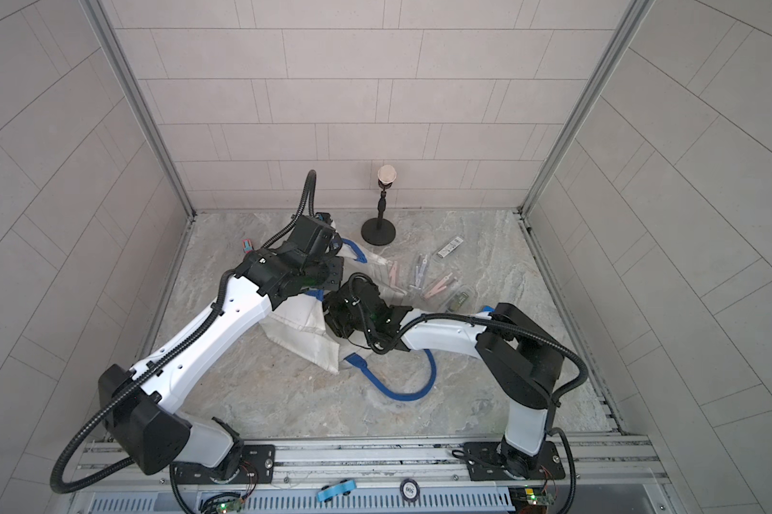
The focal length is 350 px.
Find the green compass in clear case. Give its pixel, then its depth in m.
(459, 301), 0.981 m
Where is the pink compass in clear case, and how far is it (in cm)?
(437, 288), 101.6 cm
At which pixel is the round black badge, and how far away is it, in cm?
(409, 488), 71.2 cm
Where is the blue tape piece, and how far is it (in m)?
(348, 485), 0.698 m
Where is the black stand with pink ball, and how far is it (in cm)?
(380, 230), 115.2 cm
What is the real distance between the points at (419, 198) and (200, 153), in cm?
72.7
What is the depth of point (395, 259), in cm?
108.8
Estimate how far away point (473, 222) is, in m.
1.20
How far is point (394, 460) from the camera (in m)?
0.76
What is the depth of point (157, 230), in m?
1.07
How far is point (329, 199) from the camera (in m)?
1.24
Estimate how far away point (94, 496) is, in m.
0.70
